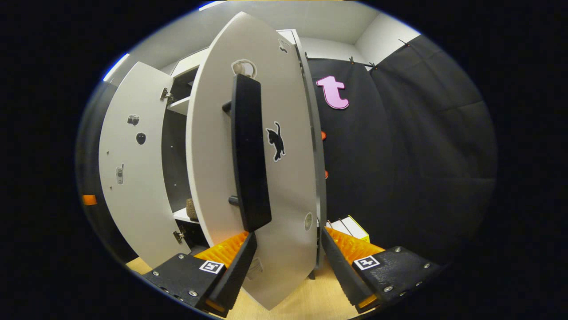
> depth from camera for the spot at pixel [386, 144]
807 millimeters
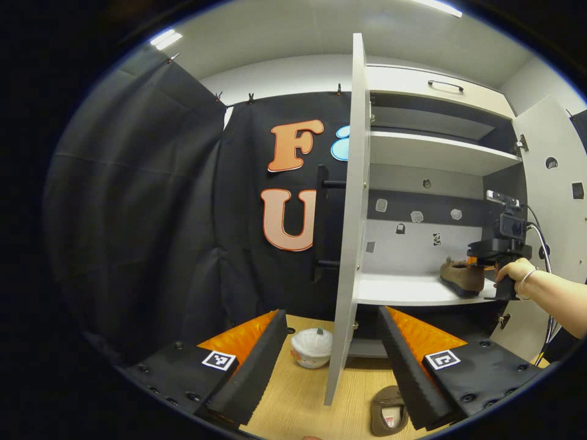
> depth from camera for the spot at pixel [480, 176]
549 millimeters
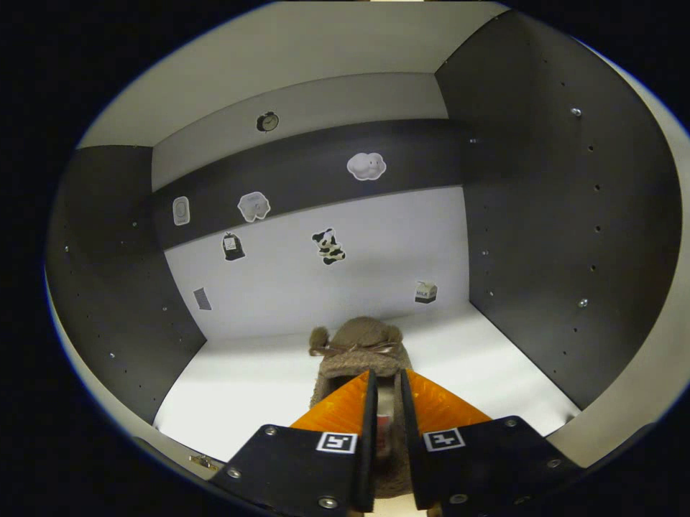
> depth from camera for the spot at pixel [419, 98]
247 millimeters
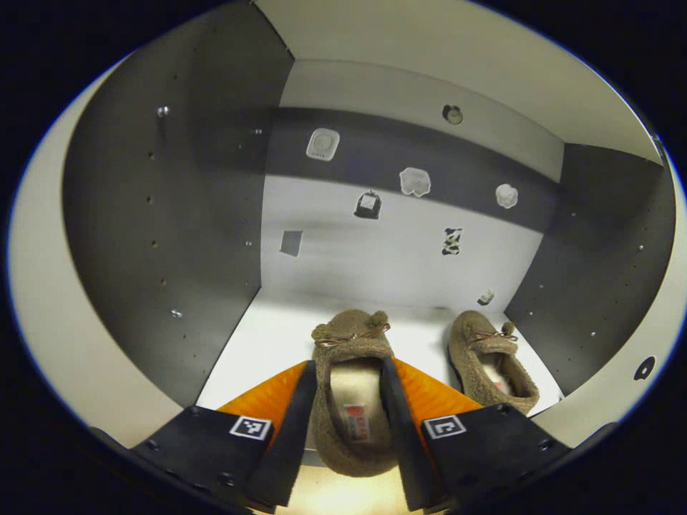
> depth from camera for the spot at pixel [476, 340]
240 millimeters
